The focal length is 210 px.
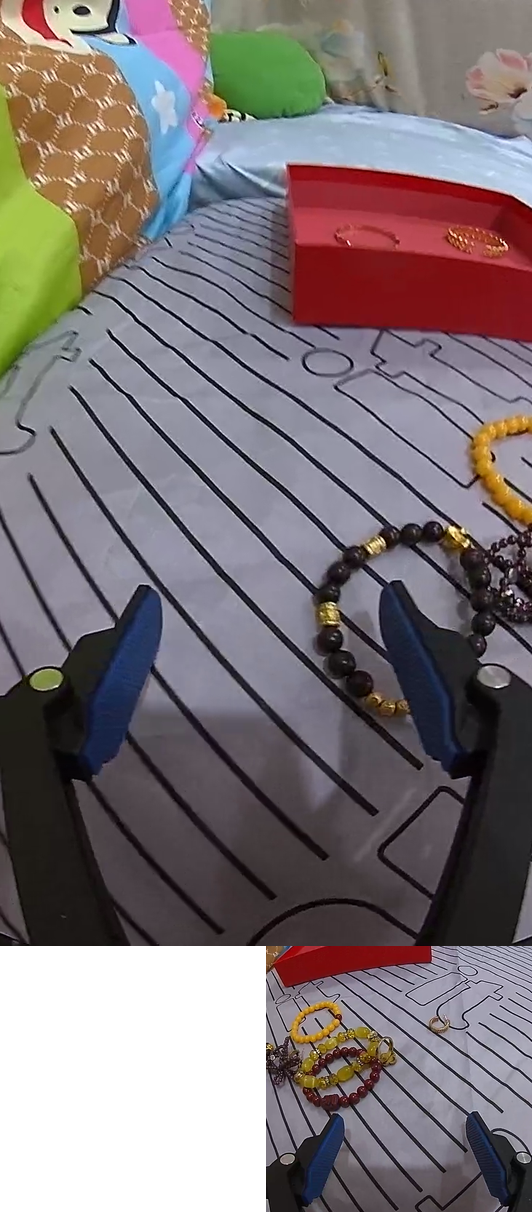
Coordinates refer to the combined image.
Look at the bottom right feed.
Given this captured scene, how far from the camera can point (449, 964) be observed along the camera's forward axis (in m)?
0.241

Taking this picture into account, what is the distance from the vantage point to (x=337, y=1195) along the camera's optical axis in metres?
0.116

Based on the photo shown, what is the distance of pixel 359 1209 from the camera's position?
109 millimetres

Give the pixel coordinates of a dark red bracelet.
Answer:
[367,1089]

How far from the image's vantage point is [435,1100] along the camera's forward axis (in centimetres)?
14.4

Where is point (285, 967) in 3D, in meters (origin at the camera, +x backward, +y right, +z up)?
(-0.251, -0.177, 0.166)

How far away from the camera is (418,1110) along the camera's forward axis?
0.142m

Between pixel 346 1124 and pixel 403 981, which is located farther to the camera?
pixel 403 981

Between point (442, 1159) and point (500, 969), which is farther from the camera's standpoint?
point (500, 969)

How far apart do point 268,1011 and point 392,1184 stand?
284 millimetres

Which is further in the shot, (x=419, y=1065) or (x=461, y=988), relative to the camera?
(x=461, y=988)

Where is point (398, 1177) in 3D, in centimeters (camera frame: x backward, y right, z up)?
(-11.9, -0.1, -6.1)

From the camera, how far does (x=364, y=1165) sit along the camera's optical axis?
0.126 m

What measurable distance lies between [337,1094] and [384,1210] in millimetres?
91

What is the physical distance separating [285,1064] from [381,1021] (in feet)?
0.330

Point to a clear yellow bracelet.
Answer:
(347,1070)

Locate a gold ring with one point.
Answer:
[439,1025]

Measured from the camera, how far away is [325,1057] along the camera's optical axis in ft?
0.577

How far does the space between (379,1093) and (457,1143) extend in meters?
0.067

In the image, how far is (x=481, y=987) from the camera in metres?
0.205
